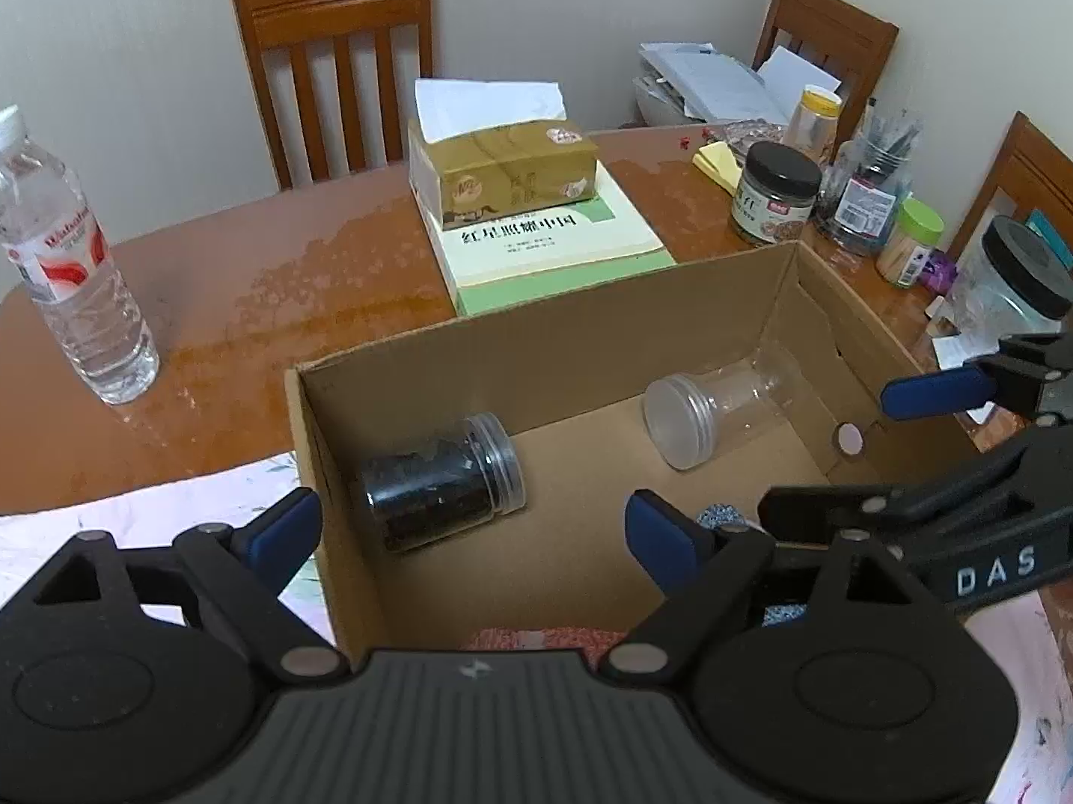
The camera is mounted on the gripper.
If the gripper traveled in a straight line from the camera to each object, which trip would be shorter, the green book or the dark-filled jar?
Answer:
the dark-filled jar
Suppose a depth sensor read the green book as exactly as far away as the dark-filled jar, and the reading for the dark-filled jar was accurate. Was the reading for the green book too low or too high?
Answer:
too low
